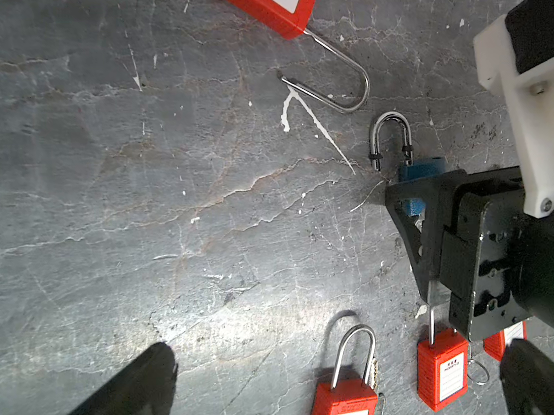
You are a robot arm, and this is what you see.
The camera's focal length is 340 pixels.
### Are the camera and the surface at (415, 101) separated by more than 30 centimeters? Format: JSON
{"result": false}

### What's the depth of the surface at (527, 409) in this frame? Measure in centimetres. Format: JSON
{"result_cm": 7.7}

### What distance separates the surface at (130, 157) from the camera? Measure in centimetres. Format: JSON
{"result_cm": 17.5}

